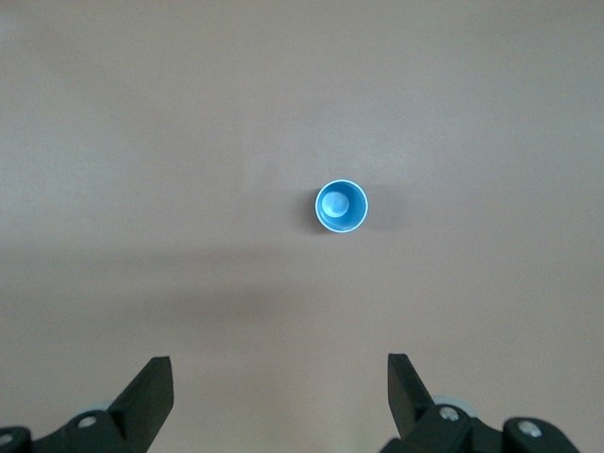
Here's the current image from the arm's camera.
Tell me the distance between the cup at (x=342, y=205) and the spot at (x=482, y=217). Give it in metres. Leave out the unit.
0.257

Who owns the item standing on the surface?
The photo doesn't show who owns it, so I can't tell.

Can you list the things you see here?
I see a small blue cup on a plain greyish-beige surface and two black gripper fingers.

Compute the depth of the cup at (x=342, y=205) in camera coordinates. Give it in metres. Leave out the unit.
0.637

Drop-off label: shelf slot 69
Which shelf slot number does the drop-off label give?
Slot 69

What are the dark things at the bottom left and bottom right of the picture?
They are the black fingers of a gripper.

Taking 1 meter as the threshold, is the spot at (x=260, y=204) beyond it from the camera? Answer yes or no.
No.

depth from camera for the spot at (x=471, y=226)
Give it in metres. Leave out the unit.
0.656

